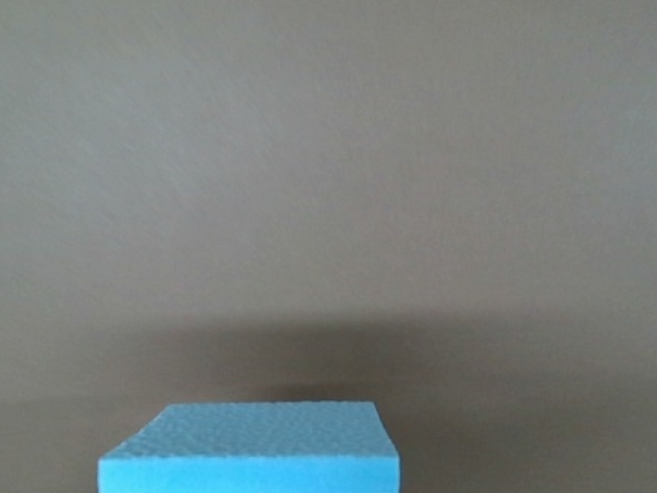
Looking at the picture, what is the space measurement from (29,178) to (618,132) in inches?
9.90

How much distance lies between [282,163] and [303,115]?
2.2cm

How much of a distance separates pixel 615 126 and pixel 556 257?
0.204 ft

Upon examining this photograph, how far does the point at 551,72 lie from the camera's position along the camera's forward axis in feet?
0.84

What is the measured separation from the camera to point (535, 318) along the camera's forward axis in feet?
0.86

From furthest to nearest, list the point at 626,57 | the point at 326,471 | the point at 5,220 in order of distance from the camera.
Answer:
the point at 626,57, the point at 5,220, the point at 326,471

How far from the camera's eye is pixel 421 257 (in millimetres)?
255

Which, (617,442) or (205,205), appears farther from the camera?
(617,442)

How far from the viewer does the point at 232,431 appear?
0.420 ft

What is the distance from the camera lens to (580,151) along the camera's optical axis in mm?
261

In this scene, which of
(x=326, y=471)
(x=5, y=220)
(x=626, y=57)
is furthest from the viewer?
(x=626, y=57)

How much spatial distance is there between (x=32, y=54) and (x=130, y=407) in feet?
0.49

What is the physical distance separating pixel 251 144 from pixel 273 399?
110 millimetres

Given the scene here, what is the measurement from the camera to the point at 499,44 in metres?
0.25

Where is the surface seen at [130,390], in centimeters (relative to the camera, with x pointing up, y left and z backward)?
(-6.2, 8.5, -24.1)

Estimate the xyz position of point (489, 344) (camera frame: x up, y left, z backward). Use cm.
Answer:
(-4.4, -7.2, -26.0)

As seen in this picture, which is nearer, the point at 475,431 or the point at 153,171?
the point at 153,171

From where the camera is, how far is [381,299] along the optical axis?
254mm

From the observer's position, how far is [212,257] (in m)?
0.24

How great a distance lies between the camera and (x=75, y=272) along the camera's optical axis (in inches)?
9.28

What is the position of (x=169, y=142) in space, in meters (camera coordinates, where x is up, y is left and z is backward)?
(0.042, 0.065, -0.238)

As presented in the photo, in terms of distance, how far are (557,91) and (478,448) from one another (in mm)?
161

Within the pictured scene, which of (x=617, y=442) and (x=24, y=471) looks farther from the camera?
(x=617, y=442)
